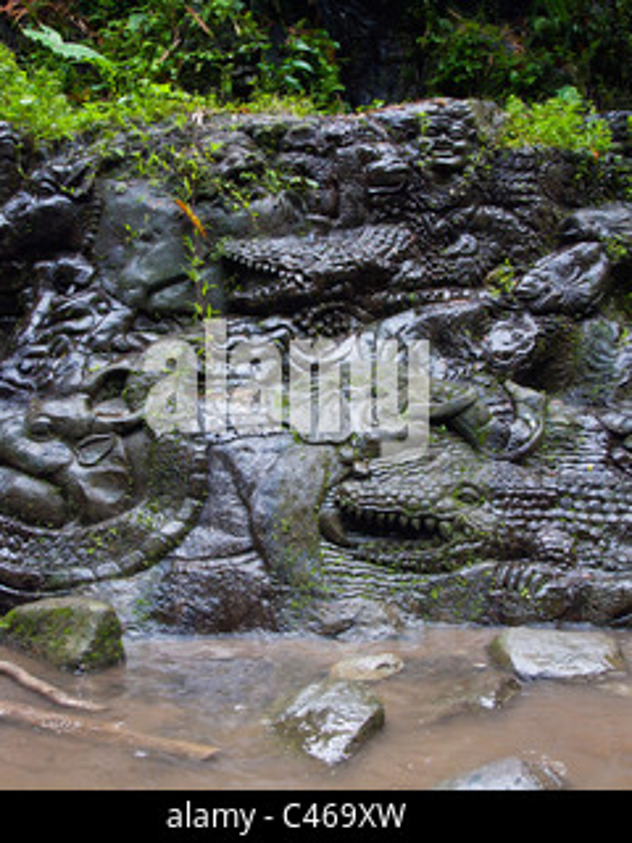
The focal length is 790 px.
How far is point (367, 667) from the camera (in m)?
3.60
